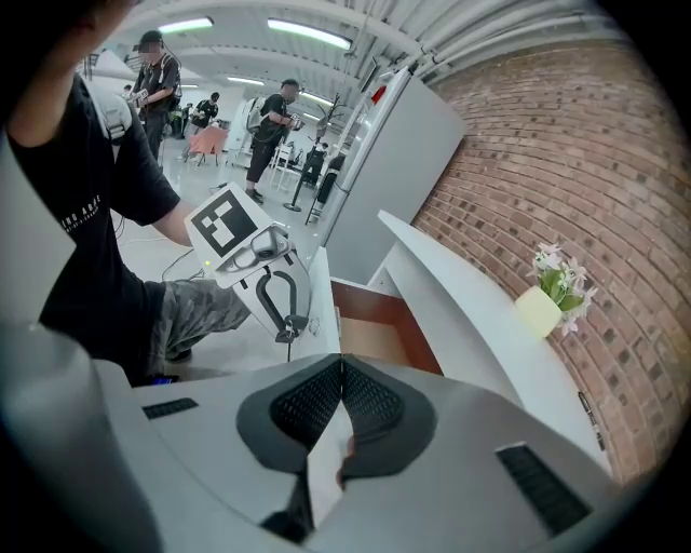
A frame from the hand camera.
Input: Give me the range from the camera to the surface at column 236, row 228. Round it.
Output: 15 cm.
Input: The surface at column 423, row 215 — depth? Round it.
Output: 111 cm.
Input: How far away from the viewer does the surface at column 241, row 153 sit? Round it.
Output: 336 cm.
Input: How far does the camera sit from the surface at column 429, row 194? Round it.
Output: 109 cm.
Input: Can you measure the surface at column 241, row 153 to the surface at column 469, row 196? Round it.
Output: 519 cm.
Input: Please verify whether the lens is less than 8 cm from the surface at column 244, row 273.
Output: No.
